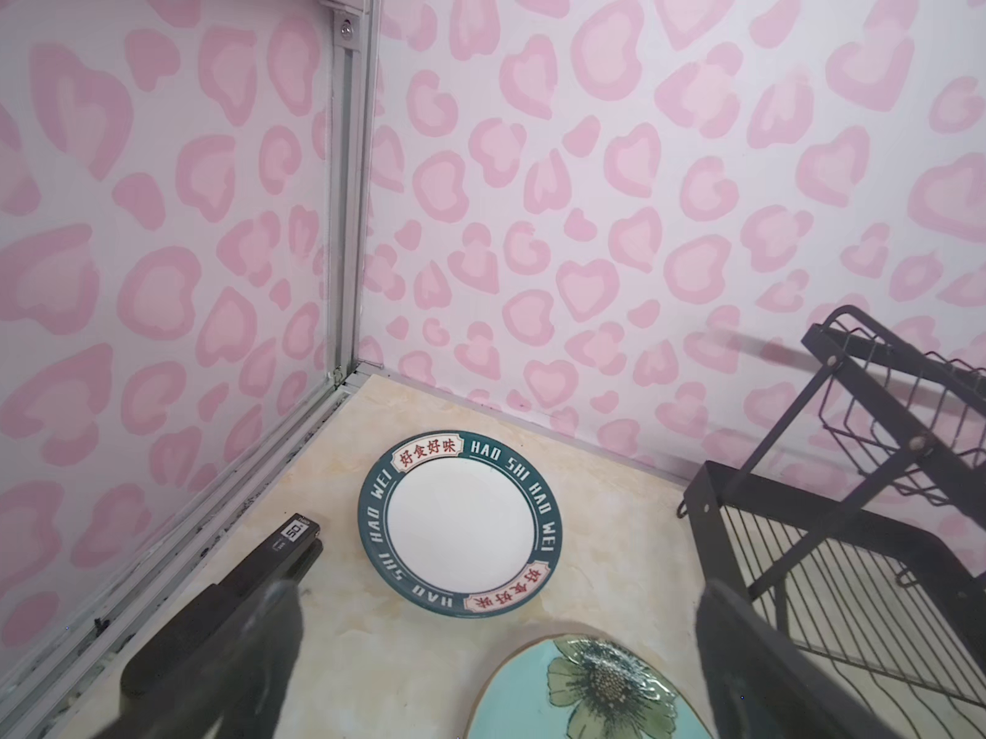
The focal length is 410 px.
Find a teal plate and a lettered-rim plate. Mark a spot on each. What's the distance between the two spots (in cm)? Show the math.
Teal plate: pixel (458, 512), depth ≈ 42.7 cm
Lettered-rim plate: pixel (429, 448), depth ≈ 46.6 cm
Offset in the image plane ≈ 6.5 cm
Depth offset = 46.6 − 42.7 = 3.9 cm
Straight-line distance = √(offset in the image plane² + depth offset²) = √(6.5² + 3.9²) = 7.6 cm
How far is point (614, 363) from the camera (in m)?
0.528
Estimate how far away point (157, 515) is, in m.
0.379
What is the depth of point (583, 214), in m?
0.458
